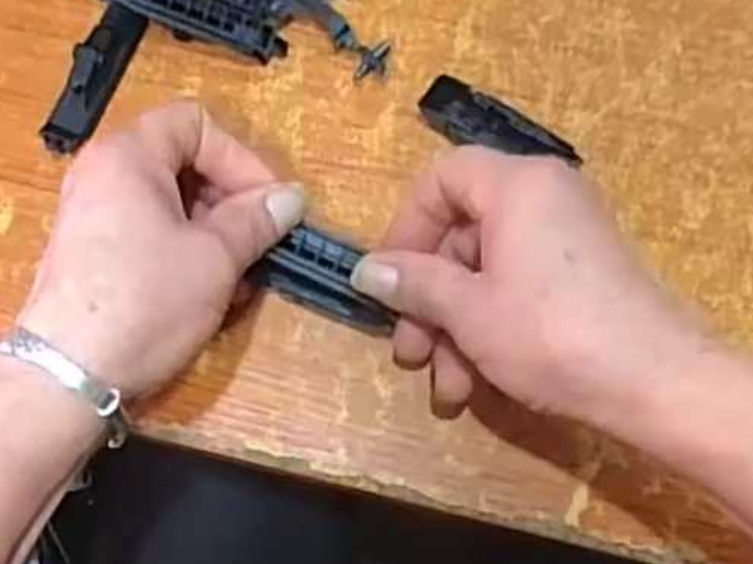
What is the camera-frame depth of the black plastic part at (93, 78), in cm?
39.4
